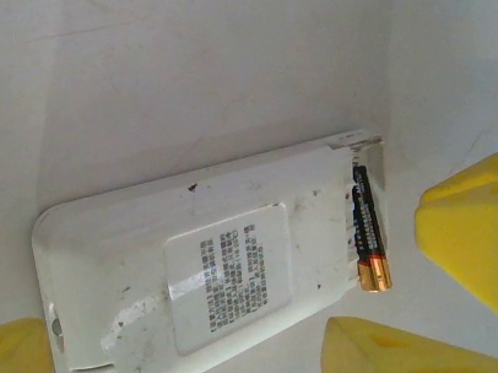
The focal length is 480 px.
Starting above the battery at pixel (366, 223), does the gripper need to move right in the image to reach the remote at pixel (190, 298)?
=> no
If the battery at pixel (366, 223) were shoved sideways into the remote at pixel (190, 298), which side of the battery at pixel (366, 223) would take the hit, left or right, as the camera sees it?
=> left
